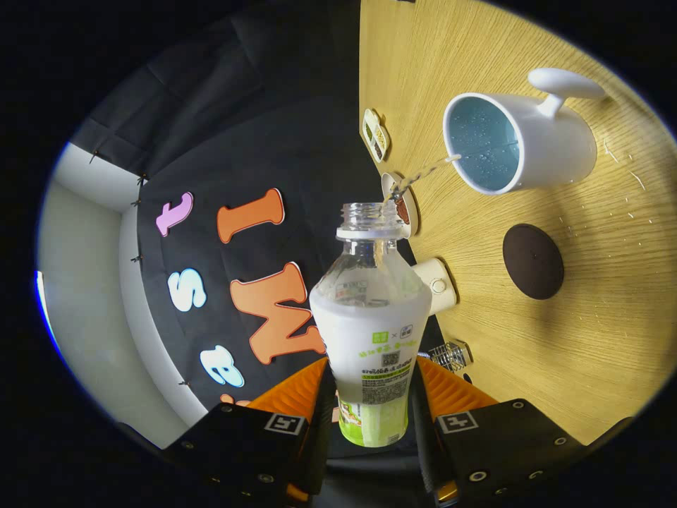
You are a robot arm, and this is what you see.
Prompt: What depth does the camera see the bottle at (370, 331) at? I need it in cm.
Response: 8.9 cm

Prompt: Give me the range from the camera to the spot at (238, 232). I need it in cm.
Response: 84.0 cm

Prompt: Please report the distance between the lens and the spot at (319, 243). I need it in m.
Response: 0.778 m

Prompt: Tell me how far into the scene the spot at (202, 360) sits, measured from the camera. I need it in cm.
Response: 80.0 cm

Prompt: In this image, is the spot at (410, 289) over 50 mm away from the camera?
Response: yes

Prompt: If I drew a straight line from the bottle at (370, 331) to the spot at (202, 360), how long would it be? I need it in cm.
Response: 108.5 cm

